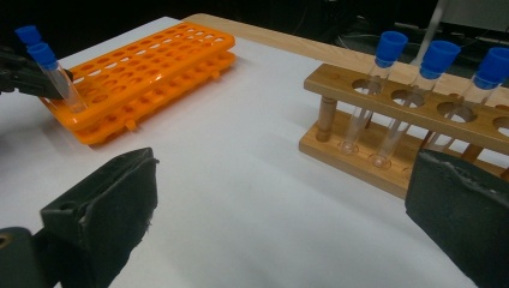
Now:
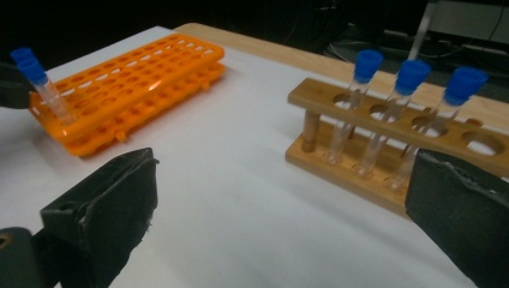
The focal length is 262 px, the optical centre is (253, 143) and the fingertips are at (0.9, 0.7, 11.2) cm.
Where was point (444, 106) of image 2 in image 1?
[475, 89]
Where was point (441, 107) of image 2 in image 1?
[471, 91]
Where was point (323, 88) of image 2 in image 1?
[341, 73]
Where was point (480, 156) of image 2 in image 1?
out of view
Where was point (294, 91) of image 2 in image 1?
[310, 77]
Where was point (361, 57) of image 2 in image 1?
[385, 37]
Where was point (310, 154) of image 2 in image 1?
[325, 143]
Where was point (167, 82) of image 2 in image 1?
[177, 70]
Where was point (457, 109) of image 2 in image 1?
[488, 94]
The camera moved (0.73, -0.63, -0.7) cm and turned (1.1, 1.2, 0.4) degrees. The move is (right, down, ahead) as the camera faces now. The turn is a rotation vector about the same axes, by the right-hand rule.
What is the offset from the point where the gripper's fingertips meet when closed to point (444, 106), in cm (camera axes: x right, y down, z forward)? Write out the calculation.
Match in image 1: (475, 89)
Lens distortion: small
With the camera's turn undone = (475, 89) rotated by (-1.1, -1.2, -0.4) degrees = (465, 94)
Shift in x = 465 - 444 = 21 px
Pixels from centre = 465 - 253 = 212 px
Depth = (focal length × move right - pixels from centre × move ahead) / shift = (262 × 0.73 - 212 × (-0.7)) / 21 = (191.26 - (-148.4)) / 21 = 339.66 / 21 = 16.2 cm
Right of the camera = (x - centre x) × depth / focal length = (444 - 253) × 16.2 / 262 = 11.8 cm
Down from the camera = (y - centre y) × depth / focal length = (106 - 143) × 16.2 / 262 = -2.3 cm
From the fingertips = (right, down, depth) - fingertips = (11.8, -2.3, 16.2) - (0.9, 0.7, 11.2) = (10.9, -3.0, 5.0) cm
If I closed now, would that point be between the fingertips? no
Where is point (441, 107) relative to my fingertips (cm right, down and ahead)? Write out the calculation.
Match in image 1: (471, 91)
Lens distortion: small
With the camera's turn undone = (471, 91) rotated by (-1.1, -1.2, -0.4) degrees = (461, 96)
Shift in x = 461 - 441 = 20 px
Pixels from centre = 461 - 253 = 208 px
Depth = (focal length × move right - pixels from centre × move ahead) / shift = (262 × 0.73 - 208 × (-0.7)) / 20 = (191.26 - (-145.6)) / 20 = 336.86 / 20 = 16.8 cm
Right of the camera = (x - centre x) × depth / focal length = (441 - 253) × 16.8 / 262 = 12.1 cm
Down from the camera = (y - centre y) × depth / focal length = (107 - 143) × 16.8 / 262 = -2.3 cm
From the fingertips = (right, down, depth) - fingertips = (12.1, -2.3, 16.8) - (0.9, 0.7, 11.2) = (11.2, -3.0, 5.6) cm
If I closed now, would that point be between the fingertips? no
